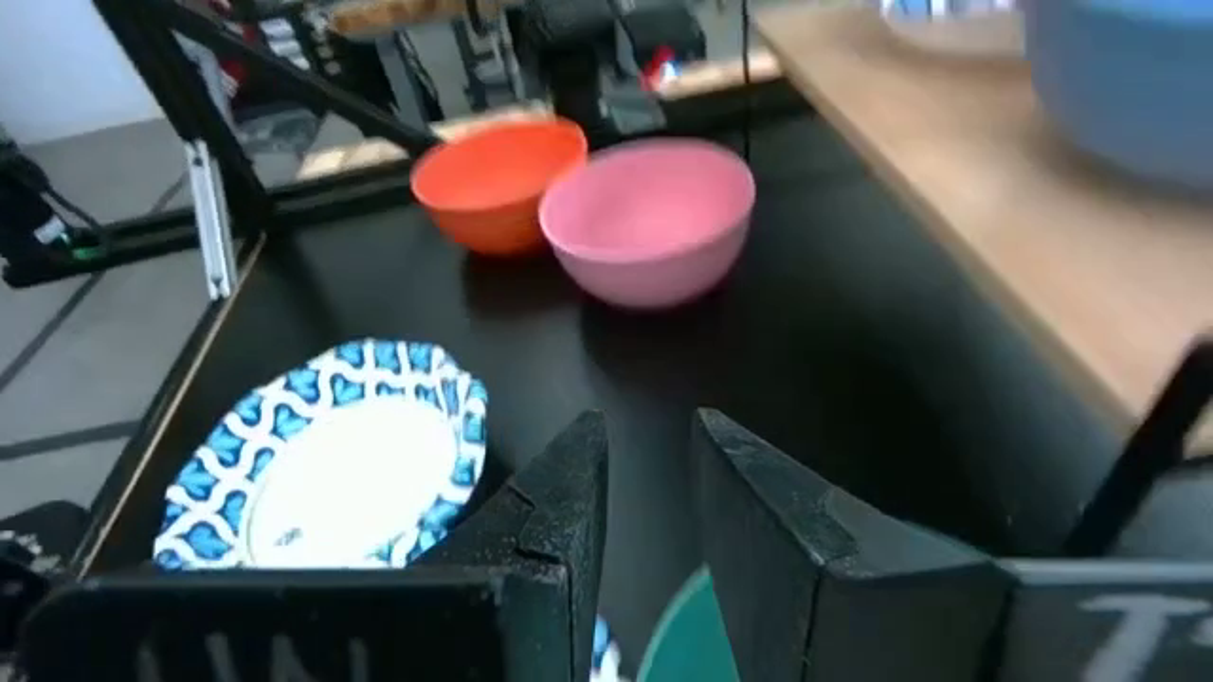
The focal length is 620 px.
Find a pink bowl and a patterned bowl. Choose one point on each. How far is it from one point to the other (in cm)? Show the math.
Pink bowl: pixel (647, 211), depth ≈ 49.5 cm
Patterned bowl: pixel (326, 482), depth ≈ 37.5 cm
Gap across the image ≈ 28.0 cm
Depth gap = 49.5 - 37.5 = 12.0 cm
Total distance = √(gap across the image² + depth gap²) = √(28.0² + 12.0²) = 30.5 cm
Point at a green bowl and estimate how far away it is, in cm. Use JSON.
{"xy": [688, 654], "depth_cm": 21.2}
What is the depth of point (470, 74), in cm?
284.6
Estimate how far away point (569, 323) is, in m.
0.460
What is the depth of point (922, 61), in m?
0.331
